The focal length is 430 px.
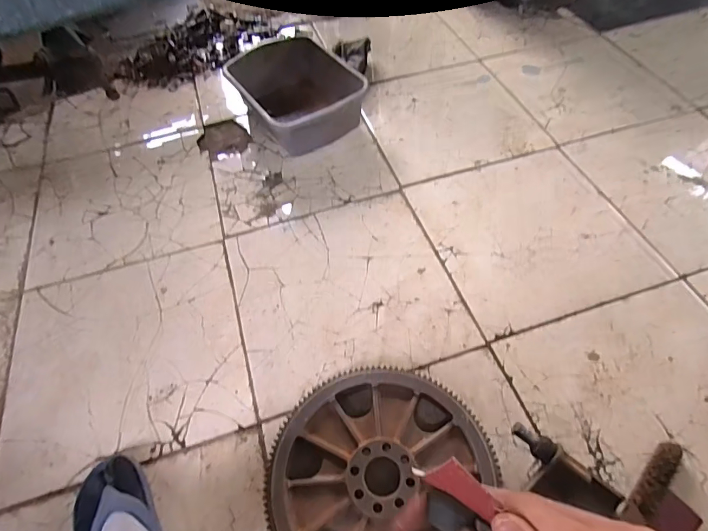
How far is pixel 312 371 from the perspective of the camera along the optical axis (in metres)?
0.732

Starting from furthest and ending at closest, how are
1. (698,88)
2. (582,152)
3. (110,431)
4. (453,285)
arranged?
(698,88)
(582,152)
(453,285)
(110,431)

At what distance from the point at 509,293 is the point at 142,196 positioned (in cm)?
83.4

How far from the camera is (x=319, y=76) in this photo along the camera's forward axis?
1.188 meters

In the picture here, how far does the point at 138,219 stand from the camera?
96.4 cm

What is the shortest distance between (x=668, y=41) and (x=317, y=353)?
1333 millimetres

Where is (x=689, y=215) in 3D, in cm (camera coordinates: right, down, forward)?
(69.0, -10.2, 89.1)

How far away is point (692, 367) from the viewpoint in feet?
2.328

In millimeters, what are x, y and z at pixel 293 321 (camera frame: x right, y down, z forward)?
(-113, 103, 802)

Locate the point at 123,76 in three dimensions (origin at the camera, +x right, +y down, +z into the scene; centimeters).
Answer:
(-67.2, -55.1, 126.5)

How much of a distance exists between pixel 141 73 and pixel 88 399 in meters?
0.965

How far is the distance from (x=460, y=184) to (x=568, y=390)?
1.590ft

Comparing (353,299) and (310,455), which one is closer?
(310,455)

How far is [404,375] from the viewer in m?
0.668

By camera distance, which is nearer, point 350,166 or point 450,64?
point 350,166

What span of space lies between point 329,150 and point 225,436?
0.669 meters

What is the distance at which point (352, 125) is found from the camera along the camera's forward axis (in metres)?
1.047

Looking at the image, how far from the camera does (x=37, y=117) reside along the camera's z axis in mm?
1178

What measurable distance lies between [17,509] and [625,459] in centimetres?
89.4

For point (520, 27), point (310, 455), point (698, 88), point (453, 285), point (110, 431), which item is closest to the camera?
point (310, 455)

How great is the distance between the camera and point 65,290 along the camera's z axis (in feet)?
2.833

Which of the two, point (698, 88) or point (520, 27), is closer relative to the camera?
point (698, 88)

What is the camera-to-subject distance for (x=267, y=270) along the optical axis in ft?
2.860
